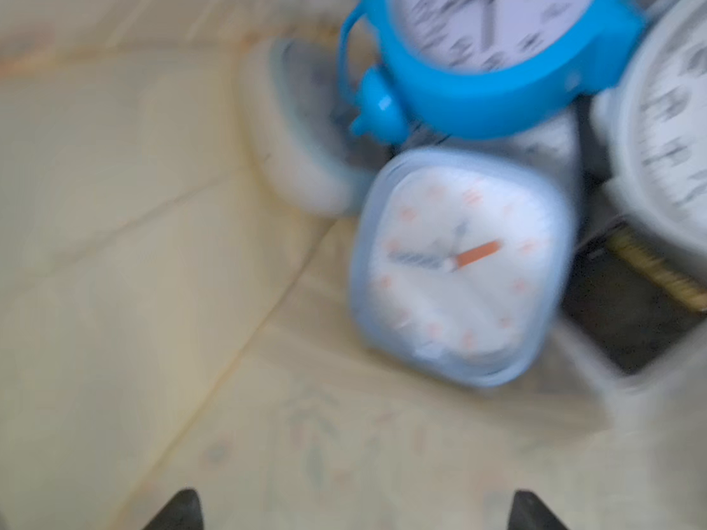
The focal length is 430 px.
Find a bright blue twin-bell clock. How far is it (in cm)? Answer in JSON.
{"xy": [507, 23], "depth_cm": 17.5}
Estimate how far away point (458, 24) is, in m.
0.184
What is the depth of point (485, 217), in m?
0.191
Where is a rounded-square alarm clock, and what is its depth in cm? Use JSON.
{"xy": [469, 225], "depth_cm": 19.6}
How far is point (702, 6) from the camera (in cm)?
15.0
